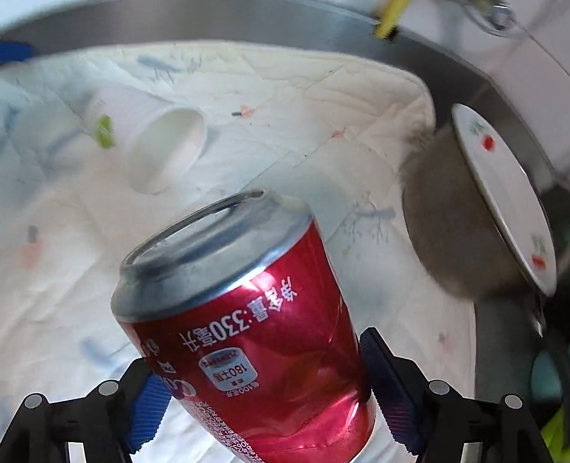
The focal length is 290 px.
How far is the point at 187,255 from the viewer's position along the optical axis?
0.06 m

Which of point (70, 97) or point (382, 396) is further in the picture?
point (70, 97)

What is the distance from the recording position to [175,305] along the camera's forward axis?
2.21 inches

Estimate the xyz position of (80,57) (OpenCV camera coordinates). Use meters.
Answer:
(-0.195, -0.179, 0.187)

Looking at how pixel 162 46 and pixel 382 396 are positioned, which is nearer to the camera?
pixel 382 396

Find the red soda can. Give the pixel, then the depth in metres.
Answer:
(245,332), 0.060 metres

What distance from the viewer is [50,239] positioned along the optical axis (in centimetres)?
15.8

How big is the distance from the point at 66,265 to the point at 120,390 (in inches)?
5.42

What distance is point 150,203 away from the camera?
0.19 meters

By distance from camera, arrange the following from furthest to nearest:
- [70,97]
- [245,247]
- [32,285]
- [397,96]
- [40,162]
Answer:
[397,96] → [70,97] → [40,162] → [32,285] → [245,247]

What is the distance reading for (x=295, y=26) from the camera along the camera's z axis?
0.22 metres

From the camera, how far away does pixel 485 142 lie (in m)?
0.24

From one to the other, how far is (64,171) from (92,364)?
0.16m

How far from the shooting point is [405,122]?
1.003 ft

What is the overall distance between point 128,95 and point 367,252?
0.22m

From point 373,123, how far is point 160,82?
231mm

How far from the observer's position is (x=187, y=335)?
0.187 ft

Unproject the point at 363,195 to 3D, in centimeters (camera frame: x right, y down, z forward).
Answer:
(7.1, -3.3, 25.0)
